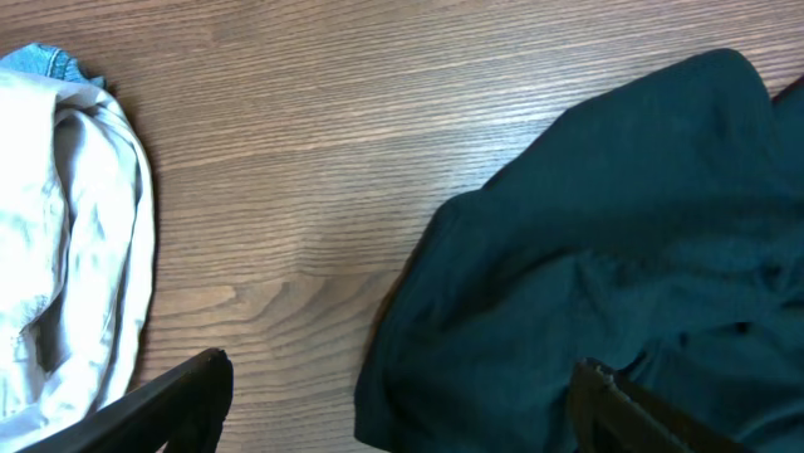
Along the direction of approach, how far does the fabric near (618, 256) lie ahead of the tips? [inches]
5.9 inches.

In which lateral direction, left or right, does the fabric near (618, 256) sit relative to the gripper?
Right.

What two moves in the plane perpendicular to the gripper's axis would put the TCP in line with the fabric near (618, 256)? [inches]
Right: 5.3 inches / down: 2.2 inches.

